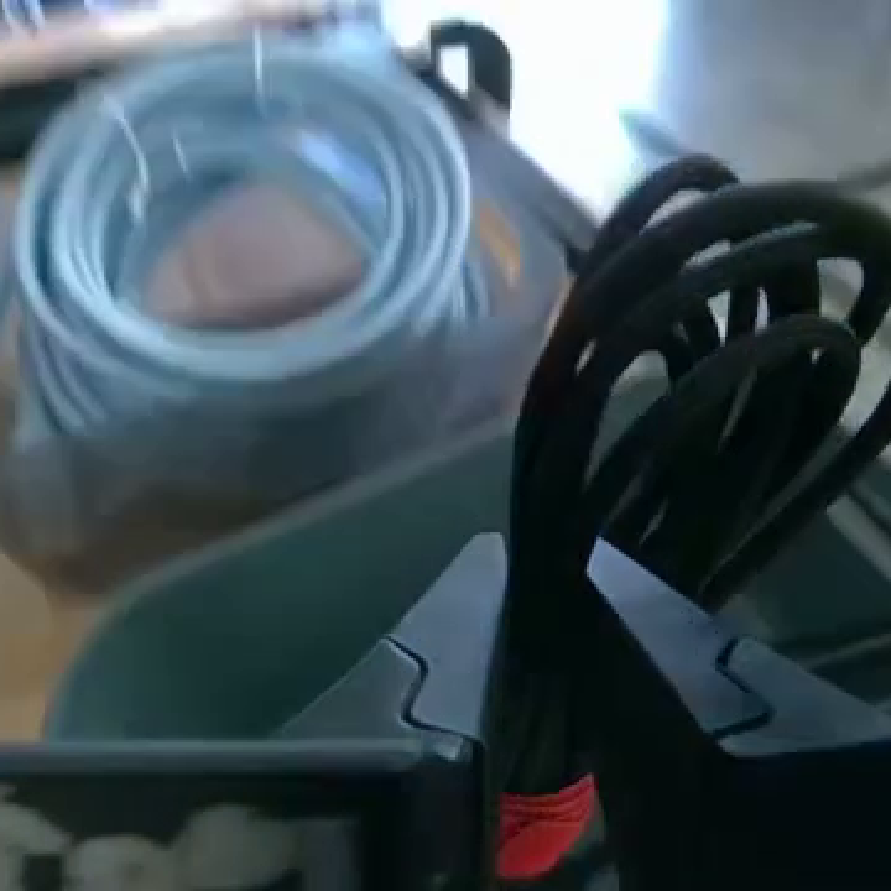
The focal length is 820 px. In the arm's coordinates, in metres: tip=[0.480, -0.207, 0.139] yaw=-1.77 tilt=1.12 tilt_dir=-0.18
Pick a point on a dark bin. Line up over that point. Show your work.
Dark bin: at (236, 657)
Spot straight below the gripper: (556, 578)
Error right in the picture ≈ -0.076 m
Error up in the picture ≈ 0.044 m (measured in the arm's xy plane; from this camera angle, the point appears below the landing spot)
Picture right, in the arm's axes = (cos(yaw), sin(yaw)) = (cos(-1.77), sin(-1.77)) = (-0.198, -0.980)
Picture up, in the arm's axes = (-sin(yaw), cos(yaw)) = (0.980, -0.198)
Move = error right * picture right + error up * picture up = -0.076 * (-0.198, -0.980) + 0.044 * (0.980, -0.198) = (0.058, 0.066) m
New position = tip + move = (0.480, -0.207) + (0.058, 0.066) = (0.538, -0.141) m
Length of the move = sqrt(0.058^2 + 0.066^2) = 0.088 m
Lined up before moving (within 0.02 m)? 0.088 >= 0.02, so no
